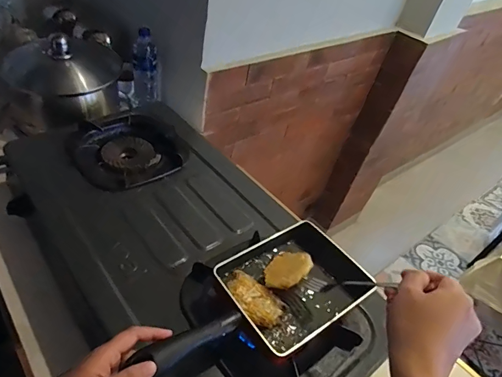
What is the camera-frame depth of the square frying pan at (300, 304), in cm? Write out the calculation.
Edges: (125, 365), (313, 224)
True span across the view ≈ 29.4 cm
Apparent span = √((313 - 125)² + (365 - 224)²) = 235 px
Focal length ≈ 370 px
Depth = focal length · true span / apparent span = 370 · 29.4 / 235 = 46.3 cm
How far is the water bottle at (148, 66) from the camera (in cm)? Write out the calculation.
Edges: (143, 26), (148, 102)
True span across the view ≈ 21.4 cm
Apparent span = √((148 - 143)² + (102 - 26)²) = 76 px
Depth = focal length · true span / apparent span = 370 · 21.4 / 76 = 104.2 cm
